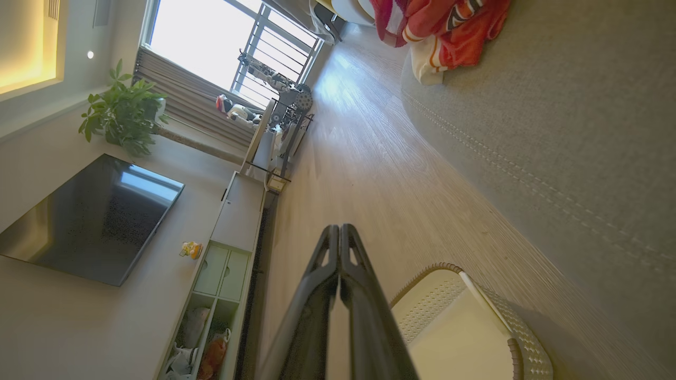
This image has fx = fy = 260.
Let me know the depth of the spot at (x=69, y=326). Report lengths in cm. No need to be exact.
Approximately 141 cm.
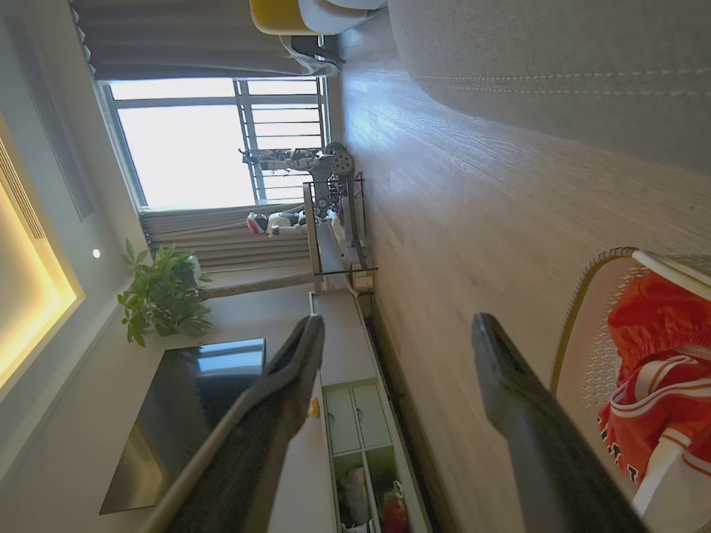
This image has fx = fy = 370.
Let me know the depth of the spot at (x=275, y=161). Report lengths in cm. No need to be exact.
Approximately 320 cm.
